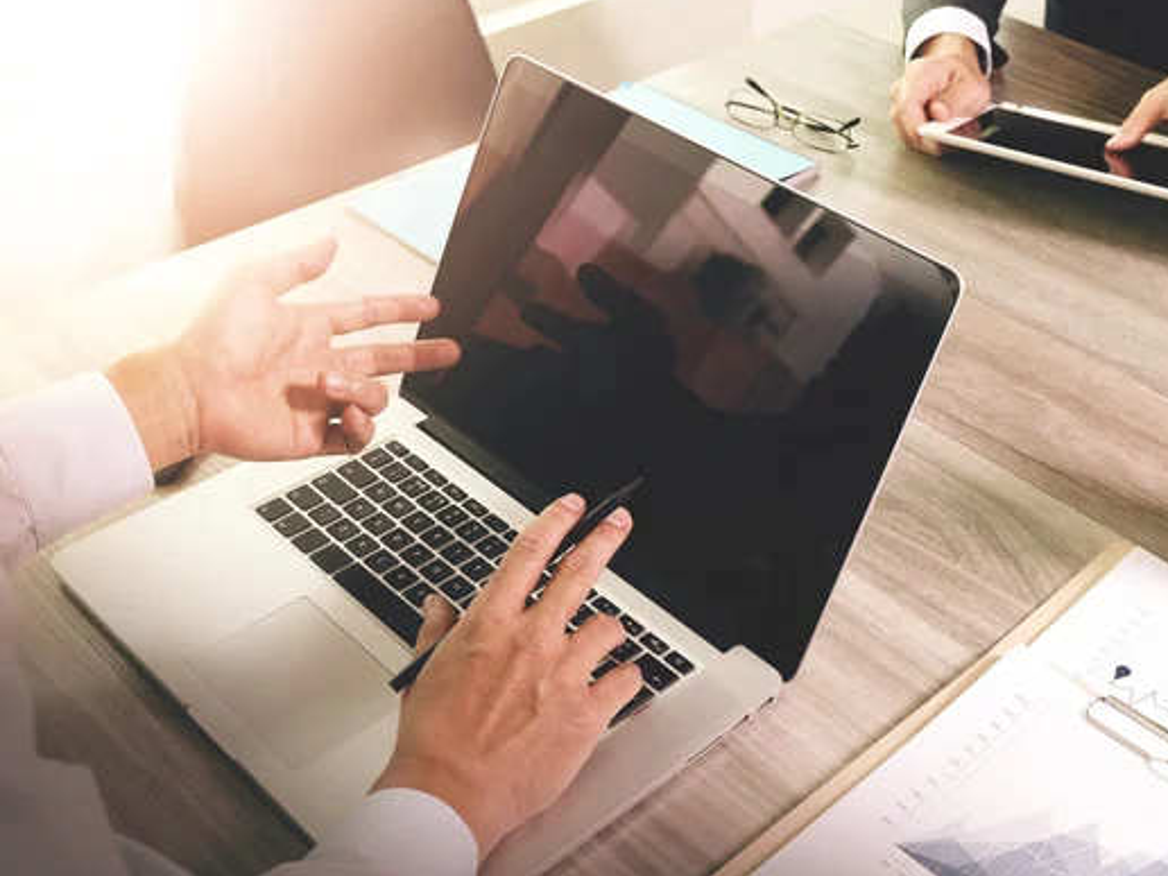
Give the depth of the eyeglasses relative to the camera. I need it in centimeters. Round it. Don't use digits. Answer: One hundred twenty-nine centimetres.
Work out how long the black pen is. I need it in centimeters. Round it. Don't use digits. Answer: Fifteen centimetres.
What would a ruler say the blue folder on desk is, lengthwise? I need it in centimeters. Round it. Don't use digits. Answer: Twenty-nine centimetres.
